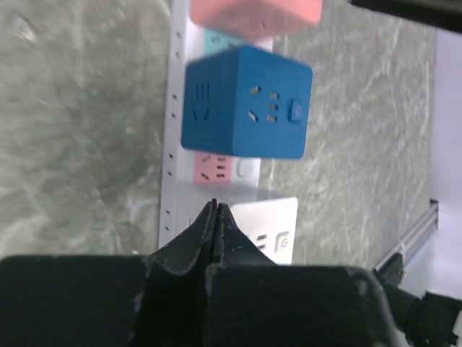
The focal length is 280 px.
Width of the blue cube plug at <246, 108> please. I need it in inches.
3.1
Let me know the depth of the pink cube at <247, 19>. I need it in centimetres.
17.0
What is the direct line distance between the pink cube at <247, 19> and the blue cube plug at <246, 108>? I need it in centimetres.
6.3
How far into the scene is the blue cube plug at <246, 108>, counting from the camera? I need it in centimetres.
14.9
